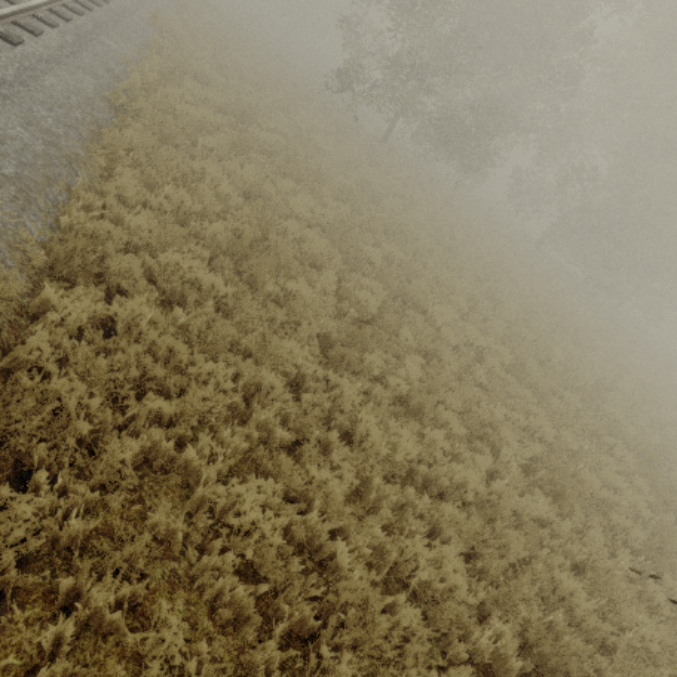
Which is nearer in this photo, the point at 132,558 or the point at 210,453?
the point at 132,558

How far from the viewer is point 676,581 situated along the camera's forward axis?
8.03 m

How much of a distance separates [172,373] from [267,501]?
1.83 metres

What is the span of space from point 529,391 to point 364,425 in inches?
245

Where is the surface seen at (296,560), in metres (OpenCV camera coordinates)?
(-0.40, 2.11, 4.44)

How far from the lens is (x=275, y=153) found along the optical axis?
47.3ft

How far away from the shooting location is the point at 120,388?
4812 mm

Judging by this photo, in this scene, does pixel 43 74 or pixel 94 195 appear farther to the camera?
pixel 43 74

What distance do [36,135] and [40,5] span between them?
20.1ft

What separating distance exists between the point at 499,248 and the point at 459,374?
59.6ft

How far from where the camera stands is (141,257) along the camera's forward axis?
262 inches

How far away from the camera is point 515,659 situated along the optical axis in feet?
15.9

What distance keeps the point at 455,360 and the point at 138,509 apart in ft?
23.8

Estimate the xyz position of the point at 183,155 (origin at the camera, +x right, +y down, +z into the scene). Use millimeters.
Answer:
(-3326, -3903, 10172)

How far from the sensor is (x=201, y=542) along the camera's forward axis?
13.1 feet

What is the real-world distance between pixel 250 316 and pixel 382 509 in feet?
10.5

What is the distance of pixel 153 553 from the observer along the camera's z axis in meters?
3.69

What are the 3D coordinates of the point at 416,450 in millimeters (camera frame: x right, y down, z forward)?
(1002, 1458, 6132)

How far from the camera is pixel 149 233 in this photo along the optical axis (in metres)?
6.71

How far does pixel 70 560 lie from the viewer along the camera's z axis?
139 inches

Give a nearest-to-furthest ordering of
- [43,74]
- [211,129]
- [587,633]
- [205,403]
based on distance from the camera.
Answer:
[205,403]
[587,633]
[43,74]
[211,129]

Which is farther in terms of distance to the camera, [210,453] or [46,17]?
[46,17]

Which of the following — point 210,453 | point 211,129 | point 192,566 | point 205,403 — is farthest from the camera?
point 211,129
